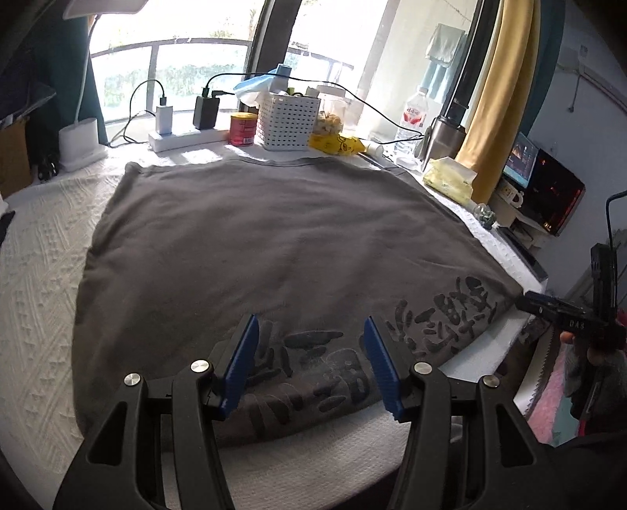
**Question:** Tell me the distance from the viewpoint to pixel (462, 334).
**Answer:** 185 millimetres.

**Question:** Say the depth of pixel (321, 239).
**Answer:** 244 millimetres.

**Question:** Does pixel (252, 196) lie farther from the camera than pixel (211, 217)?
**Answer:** Yes.

